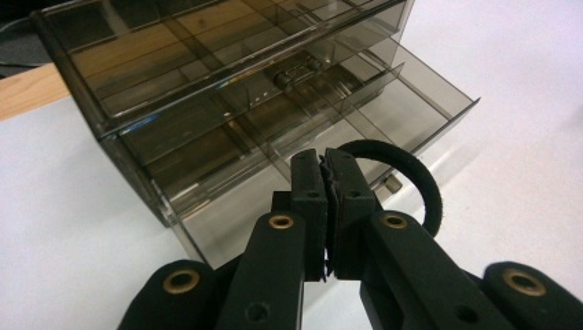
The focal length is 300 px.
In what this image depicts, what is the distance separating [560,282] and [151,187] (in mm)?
283

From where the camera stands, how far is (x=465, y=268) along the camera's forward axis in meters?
0.212

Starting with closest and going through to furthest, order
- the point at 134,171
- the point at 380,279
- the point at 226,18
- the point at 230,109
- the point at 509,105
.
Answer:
1. the point at 380,279
2. the point at 134,171
3. the point at 230,109
4. the point at 226,18
5. the point at 509,105

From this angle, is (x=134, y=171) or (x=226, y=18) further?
(x=226, y=18)

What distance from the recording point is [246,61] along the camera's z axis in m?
0.170

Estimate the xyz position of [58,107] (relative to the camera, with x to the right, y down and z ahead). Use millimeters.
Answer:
(-220, -54, 279)

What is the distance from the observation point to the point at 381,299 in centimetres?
7.0

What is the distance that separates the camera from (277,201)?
0.089 meters

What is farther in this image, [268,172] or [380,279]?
[268,172]

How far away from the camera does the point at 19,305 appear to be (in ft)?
0.620

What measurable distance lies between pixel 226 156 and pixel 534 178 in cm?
26.1

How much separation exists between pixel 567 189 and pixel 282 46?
0.877 feet

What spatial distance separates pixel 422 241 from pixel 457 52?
1.191 ft

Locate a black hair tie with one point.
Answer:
(404,171)

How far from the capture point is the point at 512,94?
31.4 centimetres

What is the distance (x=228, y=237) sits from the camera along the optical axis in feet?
0.716

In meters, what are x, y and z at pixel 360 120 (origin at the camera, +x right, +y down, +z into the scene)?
(0.066, -0.043, 0.286)

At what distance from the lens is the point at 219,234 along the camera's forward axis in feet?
0.718
